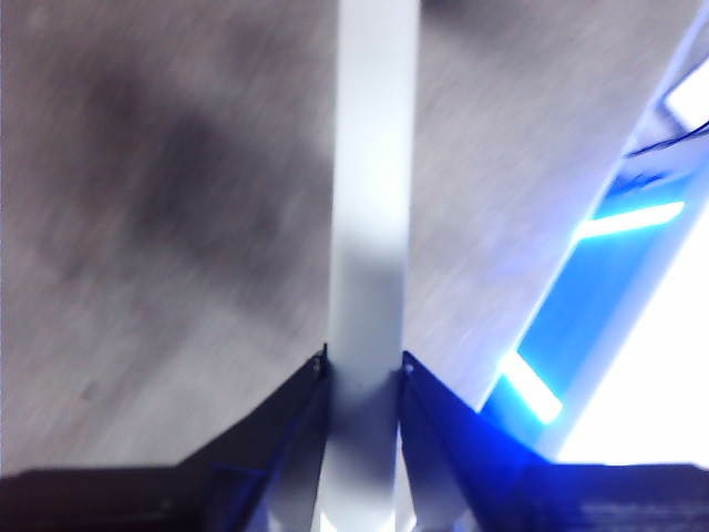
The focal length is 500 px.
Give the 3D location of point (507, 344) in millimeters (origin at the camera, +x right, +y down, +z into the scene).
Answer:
(63, 34, 220)

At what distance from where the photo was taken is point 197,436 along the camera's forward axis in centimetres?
21.8

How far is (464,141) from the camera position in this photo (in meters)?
0.214

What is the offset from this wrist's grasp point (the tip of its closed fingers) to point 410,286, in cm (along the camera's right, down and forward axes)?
(2.0, -2.1, 9.3)

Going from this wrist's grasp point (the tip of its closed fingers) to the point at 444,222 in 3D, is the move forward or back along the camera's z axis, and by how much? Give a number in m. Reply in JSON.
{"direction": "forward", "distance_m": 0.092}

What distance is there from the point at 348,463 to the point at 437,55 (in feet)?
0.554

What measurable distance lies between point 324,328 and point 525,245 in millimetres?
94

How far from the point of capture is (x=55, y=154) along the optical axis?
0.211m

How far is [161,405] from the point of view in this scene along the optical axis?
216 mm

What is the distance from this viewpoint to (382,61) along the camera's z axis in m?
0.107

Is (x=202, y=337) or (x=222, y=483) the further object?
(x=202, y=337)

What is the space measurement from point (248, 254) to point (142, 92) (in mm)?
80

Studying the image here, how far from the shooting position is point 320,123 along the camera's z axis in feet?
0.694

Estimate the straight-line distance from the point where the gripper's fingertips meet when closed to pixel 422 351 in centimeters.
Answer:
9.9

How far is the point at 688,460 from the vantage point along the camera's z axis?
0.227 metres

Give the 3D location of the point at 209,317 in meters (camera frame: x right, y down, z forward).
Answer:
(-0.065, 0.022, 0.215)

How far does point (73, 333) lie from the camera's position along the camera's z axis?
21.4 centimetres

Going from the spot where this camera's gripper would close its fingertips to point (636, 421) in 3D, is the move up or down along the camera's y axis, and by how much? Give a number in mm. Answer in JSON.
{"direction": "down", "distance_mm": 40}

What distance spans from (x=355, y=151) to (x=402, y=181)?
0.012 metres

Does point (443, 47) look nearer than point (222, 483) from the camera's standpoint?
No

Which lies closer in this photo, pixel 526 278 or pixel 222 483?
pixel 222 483

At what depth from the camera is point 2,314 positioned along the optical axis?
0.701ft

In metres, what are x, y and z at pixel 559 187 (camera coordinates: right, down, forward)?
(0.084, -0.034, 0.216)

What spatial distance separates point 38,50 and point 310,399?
201mm
